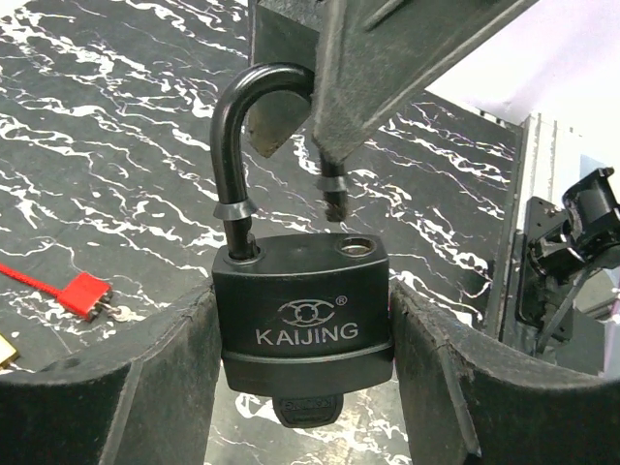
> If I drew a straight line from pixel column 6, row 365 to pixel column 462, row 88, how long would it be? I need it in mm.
~713 mm
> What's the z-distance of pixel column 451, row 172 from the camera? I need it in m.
I'd estimate 0.582 m.
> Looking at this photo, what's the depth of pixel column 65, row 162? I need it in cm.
Estimated at 45.5 cm.
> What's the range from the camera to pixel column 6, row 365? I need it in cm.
It's about 34.6 cm away.
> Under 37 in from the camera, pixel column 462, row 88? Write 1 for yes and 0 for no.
1
